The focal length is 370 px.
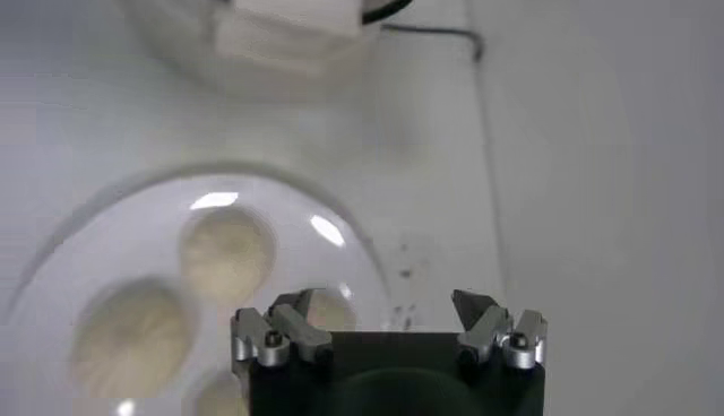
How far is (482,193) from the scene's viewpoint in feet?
1.500

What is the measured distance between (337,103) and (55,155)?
26.3cm

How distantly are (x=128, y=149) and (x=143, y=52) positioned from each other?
97 mm

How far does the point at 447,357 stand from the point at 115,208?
0.964ft

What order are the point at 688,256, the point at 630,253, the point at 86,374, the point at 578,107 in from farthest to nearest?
the point at 578,107
the point at 630,253
the point at 688,256
the point at 86,374

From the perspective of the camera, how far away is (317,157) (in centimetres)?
37.9

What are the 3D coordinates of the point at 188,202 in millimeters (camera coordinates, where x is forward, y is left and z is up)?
(332, 160, 6)

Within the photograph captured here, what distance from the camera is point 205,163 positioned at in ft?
1.097

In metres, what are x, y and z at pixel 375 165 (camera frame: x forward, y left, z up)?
(0.414, -0.010, 0.049)

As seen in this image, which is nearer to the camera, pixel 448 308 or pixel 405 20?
pixel 448 308

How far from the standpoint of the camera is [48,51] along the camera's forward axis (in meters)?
0.326

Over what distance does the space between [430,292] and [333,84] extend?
256 mm

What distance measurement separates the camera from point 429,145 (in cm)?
44.1

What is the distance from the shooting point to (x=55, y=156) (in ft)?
1.035

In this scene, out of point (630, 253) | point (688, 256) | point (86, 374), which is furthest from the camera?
point (630, 253)

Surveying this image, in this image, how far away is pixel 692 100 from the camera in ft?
1.068

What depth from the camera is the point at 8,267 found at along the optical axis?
0.294 metres

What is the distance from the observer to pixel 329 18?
0.322m

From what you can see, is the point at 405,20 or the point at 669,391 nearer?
the point at 669,391

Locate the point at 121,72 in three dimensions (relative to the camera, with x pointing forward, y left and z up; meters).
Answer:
(0.343, 0.228, 0.128)

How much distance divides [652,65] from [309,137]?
34.8cm

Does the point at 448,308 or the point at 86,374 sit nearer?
the point at 86,374

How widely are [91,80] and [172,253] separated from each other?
6.88 inches
